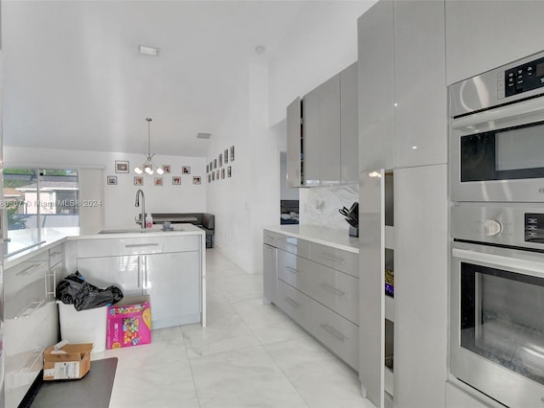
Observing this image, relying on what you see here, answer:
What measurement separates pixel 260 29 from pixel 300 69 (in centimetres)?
80

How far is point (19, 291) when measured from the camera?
161 centimetres

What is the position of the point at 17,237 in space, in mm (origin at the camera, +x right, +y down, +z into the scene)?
(-1687, 220, 2039)

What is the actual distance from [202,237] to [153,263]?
0.47m

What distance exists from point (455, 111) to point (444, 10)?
0.43 meters

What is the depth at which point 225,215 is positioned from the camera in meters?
6.35

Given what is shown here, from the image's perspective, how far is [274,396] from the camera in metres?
1.70

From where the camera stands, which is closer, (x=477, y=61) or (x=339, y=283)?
(x=477, y=61)

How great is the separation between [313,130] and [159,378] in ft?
7.45

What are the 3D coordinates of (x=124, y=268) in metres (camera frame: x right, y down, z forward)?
(-1.25, 0.55, 2.58)

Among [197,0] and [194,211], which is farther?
[194,211]

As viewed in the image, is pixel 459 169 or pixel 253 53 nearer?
pixel 459 169

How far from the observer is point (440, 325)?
47.4 inches

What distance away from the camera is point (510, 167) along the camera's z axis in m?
0.98

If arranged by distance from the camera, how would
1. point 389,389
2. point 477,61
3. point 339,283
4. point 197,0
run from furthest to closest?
point 197,0 → point 339,283 → point 389,389 → point 477,61

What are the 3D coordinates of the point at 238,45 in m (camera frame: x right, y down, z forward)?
(-0.45, -2.20, 4.12)

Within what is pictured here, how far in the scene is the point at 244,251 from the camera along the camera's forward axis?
15.8 feet

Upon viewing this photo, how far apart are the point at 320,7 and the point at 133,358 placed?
371cm

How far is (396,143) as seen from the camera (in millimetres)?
1416

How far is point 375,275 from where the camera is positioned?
61.1 inches

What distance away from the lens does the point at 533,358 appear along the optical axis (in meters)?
0.93

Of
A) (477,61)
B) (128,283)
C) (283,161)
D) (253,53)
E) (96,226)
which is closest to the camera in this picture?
(477,61)

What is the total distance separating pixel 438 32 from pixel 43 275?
2.59m
